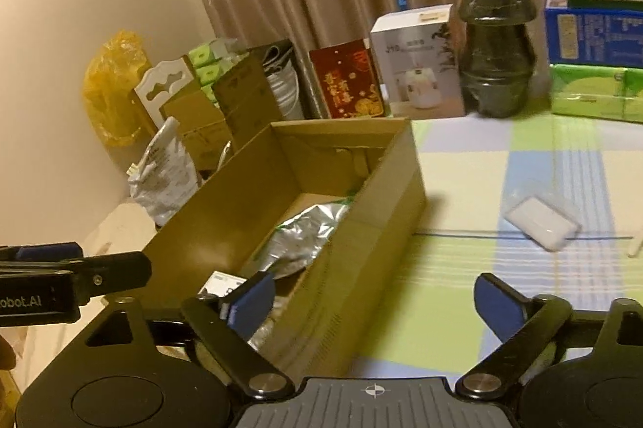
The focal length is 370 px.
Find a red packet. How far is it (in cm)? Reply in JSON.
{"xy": [344, 67], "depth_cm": 61.5}
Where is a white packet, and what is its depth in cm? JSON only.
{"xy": [162, 181], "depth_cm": 104.2}
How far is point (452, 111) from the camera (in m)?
0.626
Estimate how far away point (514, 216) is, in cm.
41.8
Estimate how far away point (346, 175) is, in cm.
49.4
